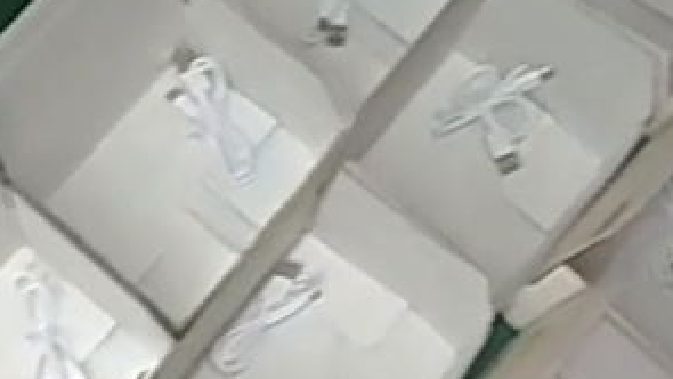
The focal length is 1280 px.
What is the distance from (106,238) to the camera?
0.71 m

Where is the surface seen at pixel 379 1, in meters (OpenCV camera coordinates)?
(0.026, -0.114, 0.787)

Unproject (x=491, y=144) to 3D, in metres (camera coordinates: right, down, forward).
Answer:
(0.089, -0.026, 0.762)

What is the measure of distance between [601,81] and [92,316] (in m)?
0.33

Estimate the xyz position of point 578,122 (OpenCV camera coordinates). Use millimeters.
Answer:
(142, -40, 783)

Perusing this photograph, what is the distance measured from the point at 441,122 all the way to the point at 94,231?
0.21m

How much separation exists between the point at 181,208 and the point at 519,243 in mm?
202

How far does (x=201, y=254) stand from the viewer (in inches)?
27.68

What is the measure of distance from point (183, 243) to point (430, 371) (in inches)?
6.19

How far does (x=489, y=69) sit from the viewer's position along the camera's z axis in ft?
2.52

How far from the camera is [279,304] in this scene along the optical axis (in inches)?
28.53

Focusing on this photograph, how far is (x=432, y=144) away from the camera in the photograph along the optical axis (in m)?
0.77

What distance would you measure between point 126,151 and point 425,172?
0.580 feet

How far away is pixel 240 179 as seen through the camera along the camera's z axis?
2.376 ft

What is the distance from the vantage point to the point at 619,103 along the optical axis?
778mm

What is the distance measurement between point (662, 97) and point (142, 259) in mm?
298

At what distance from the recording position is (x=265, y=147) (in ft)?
2.44

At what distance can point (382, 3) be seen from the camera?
0.79m
